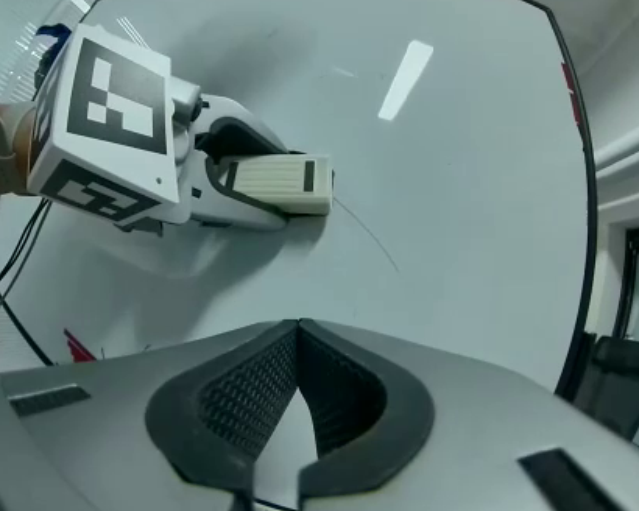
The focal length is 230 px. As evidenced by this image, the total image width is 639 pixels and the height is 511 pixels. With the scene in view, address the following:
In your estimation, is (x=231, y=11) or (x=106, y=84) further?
(x=231, y=11)

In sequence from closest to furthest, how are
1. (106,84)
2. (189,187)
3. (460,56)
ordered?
1. (106,84)
2. (189,187)
3. (460,56)

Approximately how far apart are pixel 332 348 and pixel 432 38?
373 mm

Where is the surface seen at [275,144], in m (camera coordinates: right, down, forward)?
(-0.042, -0.103, 0.200)

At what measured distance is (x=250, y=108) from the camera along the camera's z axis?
0.232m

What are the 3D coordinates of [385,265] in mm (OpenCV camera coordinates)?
(64, 11, 230)

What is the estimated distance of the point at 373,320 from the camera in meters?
0.233

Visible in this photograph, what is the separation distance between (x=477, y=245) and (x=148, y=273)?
1.208 feet

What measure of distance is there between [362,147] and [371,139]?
0.014 metres

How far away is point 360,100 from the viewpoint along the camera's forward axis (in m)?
0.224

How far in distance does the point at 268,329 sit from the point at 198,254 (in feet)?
0.585

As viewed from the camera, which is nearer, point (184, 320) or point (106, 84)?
point (106, 84)

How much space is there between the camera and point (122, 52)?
0.064m

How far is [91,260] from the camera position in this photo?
25.5 cm

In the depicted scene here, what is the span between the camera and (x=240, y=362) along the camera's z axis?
75mm

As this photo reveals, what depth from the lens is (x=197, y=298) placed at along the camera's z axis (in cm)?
24.4

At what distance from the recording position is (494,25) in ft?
0.672

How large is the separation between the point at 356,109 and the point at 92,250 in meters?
0.398

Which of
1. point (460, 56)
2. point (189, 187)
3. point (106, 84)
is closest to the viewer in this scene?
point (106, 84)

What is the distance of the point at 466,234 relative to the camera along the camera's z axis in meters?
0.224

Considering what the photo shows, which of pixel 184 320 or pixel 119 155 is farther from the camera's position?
pixel 184 320

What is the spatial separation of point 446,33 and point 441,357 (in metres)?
0.384

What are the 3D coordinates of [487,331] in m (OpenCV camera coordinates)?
(0.175, 0.087, 0.226)
